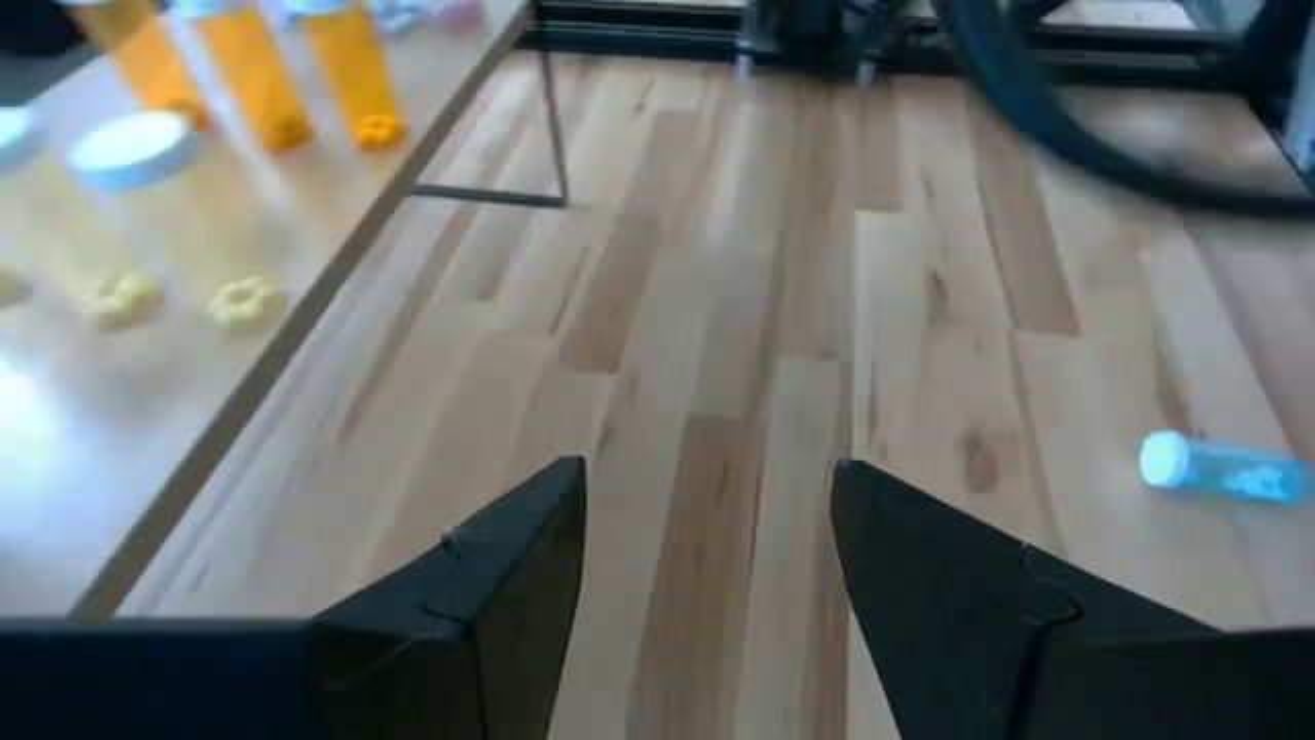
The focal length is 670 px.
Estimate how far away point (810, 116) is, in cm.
54.4
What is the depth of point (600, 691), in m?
0.274
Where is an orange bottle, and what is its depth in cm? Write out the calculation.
Pixel: (134, 38)
Edges: (122, 71), (167, 35)
Size in the image = sqrt((167 - 122)^2 + (71 - 35)^2) = 58 px
Actual size: about 2.3 cm
Depth = focal length * actual size / size in the image = 670 * 2.3 / 58 = 26.6 cm
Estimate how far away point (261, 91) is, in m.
0.254
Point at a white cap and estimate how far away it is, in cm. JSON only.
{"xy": [138, 151], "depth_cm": 16.5}
